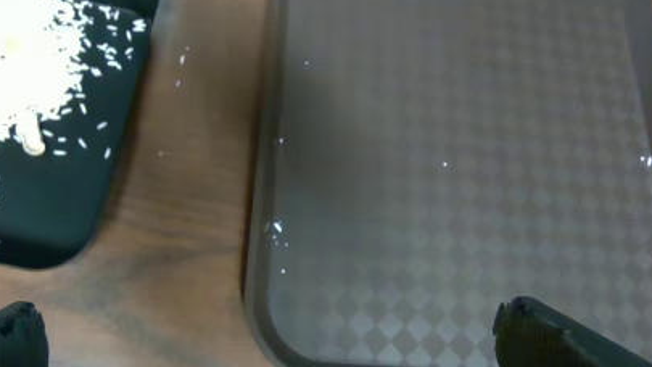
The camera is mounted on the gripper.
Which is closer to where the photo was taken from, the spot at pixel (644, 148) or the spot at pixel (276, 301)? spot at pixel (276, 301)
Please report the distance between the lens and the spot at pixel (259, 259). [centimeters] 30.6
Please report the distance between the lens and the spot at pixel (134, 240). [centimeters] 29.2
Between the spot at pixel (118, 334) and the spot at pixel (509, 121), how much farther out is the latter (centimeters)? 9.7
